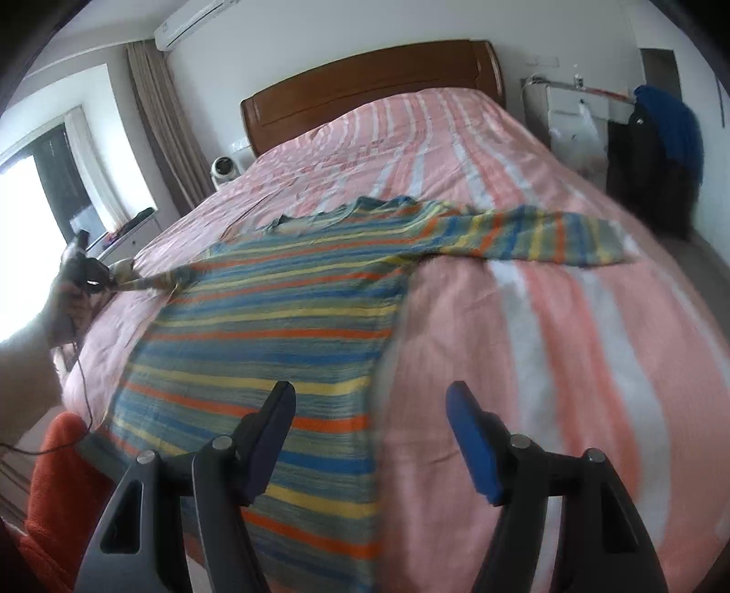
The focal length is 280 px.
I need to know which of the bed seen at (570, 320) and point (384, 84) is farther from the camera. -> Between the bed seen at (570, 320) and point (384, 84), the greater distance from the camera belongs to point (384, 84).
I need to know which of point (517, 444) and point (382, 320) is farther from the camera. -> Between point (517, 444) and point (382, 320), the greater distance from the camera belongs to point (382, 320).
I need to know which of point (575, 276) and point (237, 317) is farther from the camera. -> Between point (575, 276) and point (237, 317), the greater distance from the camera belongs to point (237, 317).
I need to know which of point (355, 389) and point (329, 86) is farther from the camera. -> Between point (355, 389) and point (329, 86), the greater distance from the camera belongs to point (329, 86).
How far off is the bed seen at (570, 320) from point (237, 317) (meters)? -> The estimated distance from the bed seen at (570, 320) to point (237, 317) is 0.320 m.
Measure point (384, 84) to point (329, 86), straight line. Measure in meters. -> Straight-line distance, point (384, 84) to point (329, 86): 0.352 m.
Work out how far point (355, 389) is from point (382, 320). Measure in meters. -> Point (355, 389) and point (382, 320) sit about 0.067 m from each other.
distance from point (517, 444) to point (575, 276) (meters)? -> Taking depth into account, point (517, 444) and point (575, 276) are 0.212 m apart.
